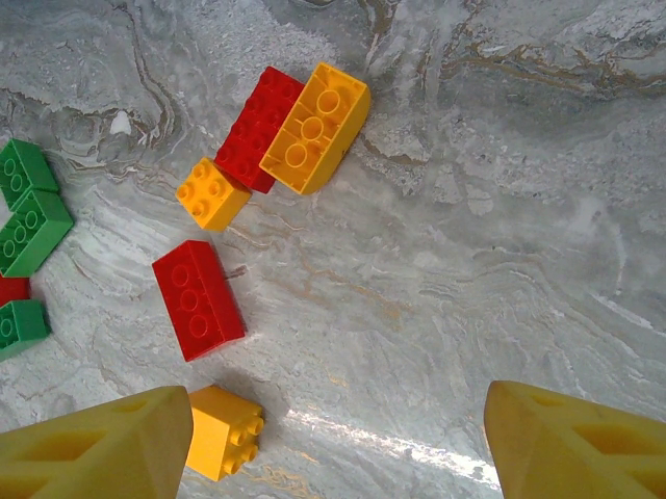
**Question:** Does the lone red brick at pixel <198, 299> need to move down or up in the image so that it reaches the small yellow cube at pixel <224, 431>?
[1] down
[2] up
**Answer:** [1] down

**Question:** Which sideways direction is toward the small yellow cube at pixel <224, 431> for the gripper, left or right?
[1] left
[2] right
**Answer:** [1] left

**Question:** The lone red brick at pixel <198, 299> right or left of gripper?
[1] right
[2] left
**Answer:** [2] left

